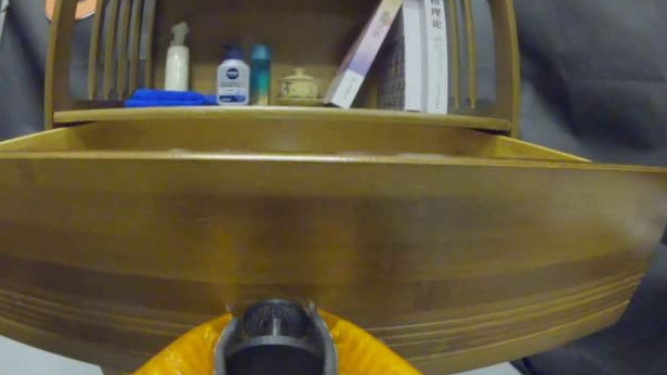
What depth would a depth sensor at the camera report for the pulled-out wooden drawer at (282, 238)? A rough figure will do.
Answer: 127 mm
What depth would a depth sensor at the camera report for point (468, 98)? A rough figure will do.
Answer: 460 mm
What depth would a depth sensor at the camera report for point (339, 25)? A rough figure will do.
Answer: 638 mm
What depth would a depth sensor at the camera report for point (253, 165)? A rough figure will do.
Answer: 118 mm
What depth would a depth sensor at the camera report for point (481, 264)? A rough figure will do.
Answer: 144 mm
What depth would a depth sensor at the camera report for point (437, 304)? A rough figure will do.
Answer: 148 mm
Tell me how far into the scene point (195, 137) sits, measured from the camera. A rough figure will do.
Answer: 321 mm
